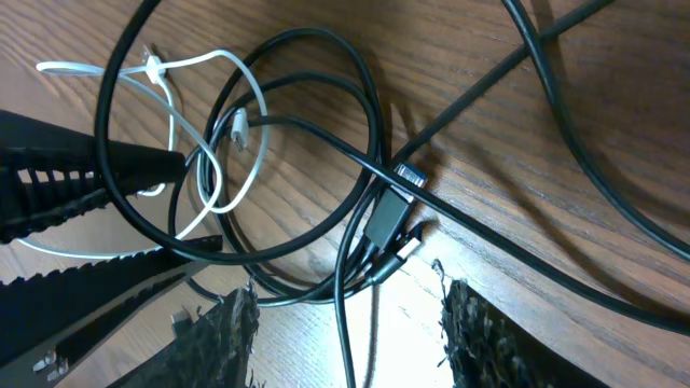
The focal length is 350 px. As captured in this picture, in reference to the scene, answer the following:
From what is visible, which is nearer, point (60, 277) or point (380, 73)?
point (60, 277)

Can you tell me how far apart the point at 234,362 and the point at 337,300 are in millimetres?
92

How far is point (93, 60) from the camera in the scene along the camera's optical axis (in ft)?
0.944

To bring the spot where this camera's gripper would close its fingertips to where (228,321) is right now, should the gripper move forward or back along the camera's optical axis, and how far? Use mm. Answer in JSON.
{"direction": "back", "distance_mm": 18}

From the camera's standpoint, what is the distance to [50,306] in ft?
0.304

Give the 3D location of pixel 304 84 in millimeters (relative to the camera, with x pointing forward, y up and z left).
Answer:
(185, 57, 20)

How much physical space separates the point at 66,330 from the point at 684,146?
19.5 cm

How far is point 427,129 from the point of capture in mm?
152

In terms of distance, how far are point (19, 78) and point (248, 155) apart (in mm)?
332

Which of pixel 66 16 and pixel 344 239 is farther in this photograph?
pixel 66 16

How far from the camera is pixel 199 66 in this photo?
22.4 centimetres

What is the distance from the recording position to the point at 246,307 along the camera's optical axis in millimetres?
90

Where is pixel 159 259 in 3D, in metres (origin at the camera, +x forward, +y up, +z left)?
(0.122, -0.023, 0.064)

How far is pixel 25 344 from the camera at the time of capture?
8.6 centimetres

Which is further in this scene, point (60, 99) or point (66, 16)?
point (60, 99)

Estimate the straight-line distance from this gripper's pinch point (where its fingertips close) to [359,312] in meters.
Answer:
0.096

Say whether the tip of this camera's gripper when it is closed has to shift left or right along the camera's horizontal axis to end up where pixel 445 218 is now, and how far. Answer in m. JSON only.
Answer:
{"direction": "right", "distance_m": 0.047}

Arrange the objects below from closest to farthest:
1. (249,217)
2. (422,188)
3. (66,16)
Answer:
(422,188) → (249,217) → (66,16)

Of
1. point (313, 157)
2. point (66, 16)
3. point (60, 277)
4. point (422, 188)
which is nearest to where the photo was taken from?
point (60, 277)

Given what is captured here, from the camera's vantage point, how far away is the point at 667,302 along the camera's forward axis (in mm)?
121

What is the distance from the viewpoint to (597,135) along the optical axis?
0.409 feet

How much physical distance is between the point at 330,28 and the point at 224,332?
0.150 metres

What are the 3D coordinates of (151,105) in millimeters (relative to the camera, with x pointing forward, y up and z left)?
(254, 64, 139)

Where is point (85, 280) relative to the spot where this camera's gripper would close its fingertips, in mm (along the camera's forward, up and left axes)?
(7, 9, 75)

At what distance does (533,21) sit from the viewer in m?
0.130

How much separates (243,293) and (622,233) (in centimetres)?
13.2

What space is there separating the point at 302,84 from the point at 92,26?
0.722 feet
